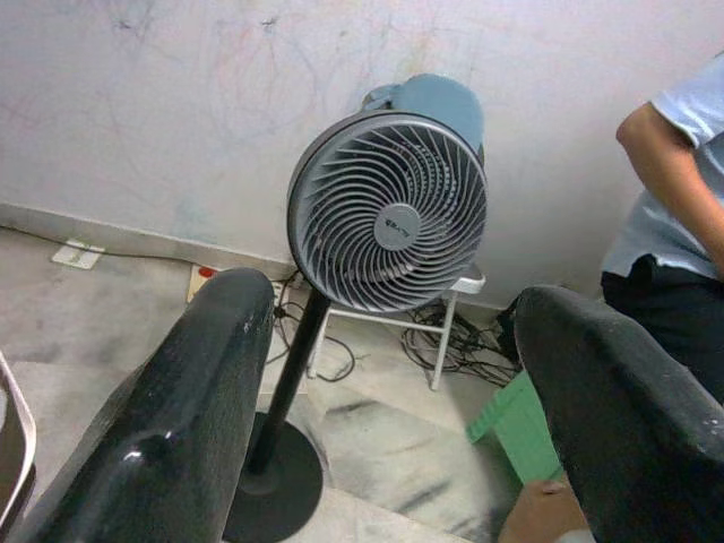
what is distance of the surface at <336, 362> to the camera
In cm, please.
Maybe 126.1 centimeters.
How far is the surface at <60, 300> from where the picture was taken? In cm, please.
The camera is 106.3 centimeters from the surface at <60, 300>.
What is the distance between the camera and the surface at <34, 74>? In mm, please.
About 1028 millimeters.
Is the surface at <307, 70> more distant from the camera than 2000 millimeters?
no
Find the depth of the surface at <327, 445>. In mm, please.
Its depth is about 1038 millimeters.
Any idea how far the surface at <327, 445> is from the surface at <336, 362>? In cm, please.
I'd say 26.5 centimeters.
